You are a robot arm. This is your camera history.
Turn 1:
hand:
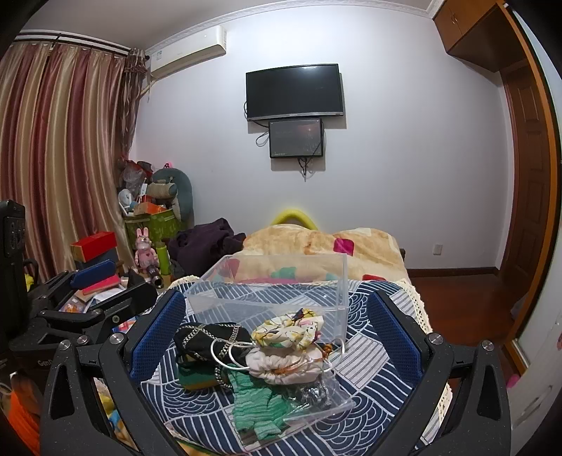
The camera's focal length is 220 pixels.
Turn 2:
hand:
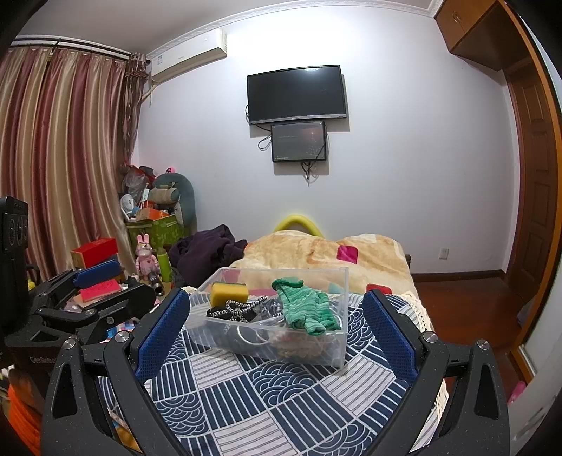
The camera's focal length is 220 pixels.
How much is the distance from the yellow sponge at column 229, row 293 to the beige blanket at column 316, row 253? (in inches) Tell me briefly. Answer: About 21.4 inches, straight-line.
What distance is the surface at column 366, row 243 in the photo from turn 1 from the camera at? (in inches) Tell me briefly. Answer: I'd say 33.3 inches.
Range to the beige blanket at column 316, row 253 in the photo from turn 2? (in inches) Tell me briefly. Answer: It's about 33.1 inches away.
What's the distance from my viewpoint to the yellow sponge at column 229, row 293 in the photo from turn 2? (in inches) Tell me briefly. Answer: It's about 13.9 inches away.
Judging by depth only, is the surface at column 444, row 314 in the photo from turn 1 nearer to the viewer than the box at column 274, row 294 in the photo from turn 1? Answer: no
